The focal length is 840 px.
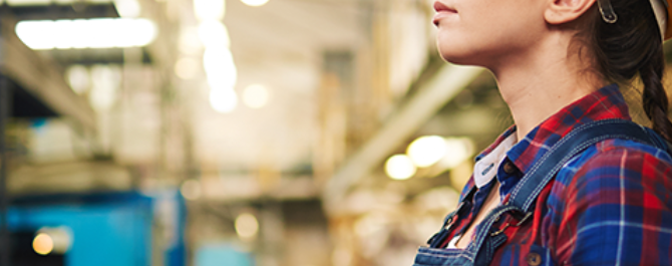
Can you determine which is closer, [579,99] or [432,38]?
[579,99]

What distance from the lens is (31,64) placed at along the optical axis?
406 centimetres

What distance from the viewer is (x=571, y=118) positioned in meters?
1.48

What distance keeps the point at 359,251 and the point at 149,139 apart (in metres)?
4.98

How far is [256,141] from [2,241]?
1146 inches

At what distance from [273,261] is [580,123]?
102ft

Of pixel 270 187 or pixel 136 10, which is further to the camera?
pixel 270 187

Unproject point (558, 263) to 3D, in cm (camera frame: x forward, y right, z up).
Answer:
(129, 33, -19)

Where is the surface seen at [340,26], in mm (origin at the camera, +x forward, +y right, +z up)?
(23322, 112, 2947)

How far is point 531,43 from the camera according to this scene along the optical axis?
1.53 metres

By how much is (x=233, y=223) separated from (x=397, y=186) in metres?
8.13

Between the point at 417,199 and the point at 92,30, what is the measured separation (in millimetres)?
20923

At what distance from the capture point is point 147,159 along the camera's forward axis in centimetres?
1663

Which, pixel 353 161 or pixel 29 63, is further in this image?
pixel 353 161

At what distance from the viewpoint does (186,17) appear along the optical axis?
1691 centimetres

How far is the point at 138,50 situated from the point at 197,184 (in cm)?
1006

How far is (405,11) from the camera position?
1508 cm

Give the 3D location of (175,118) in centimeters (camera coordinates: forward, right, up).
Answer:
(1297, -251, 22)

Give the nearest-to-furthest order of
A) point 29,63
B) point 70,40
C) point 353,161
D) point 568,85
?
1. point 568,85
2. point 29,63
3. point 70,40
4. point 353,161

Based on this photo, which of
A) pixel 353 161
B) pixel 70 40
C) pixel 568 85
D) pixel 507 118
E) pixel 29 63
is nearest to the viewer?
pixel 568 85

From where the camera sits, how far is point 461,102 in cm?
1084

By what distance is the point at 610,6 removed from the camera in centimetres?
153

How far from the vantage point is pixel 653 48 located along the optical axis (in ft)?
5.30
